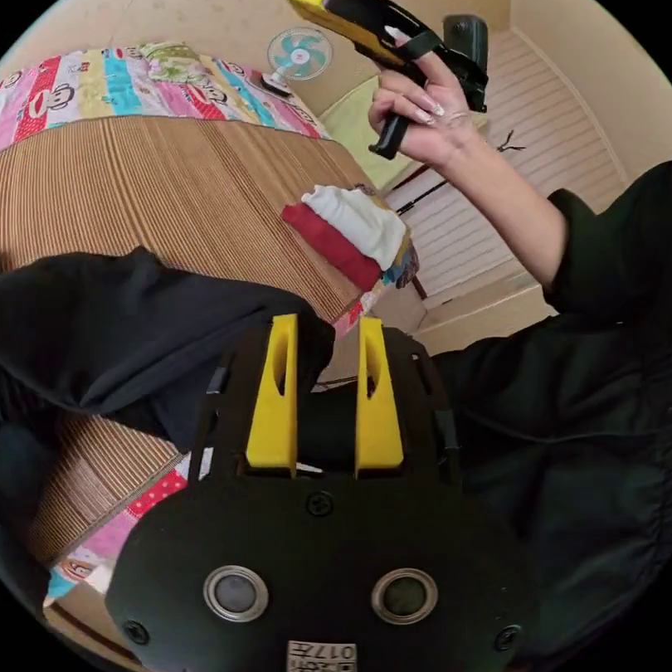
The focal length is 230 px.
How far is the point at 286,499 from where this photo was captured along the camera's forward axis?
49 mm

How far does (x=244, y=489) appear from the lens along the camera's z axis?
0.050 meters

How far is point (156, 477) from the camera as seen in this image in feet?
0.836

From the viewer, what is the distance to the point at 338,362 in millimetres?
1454
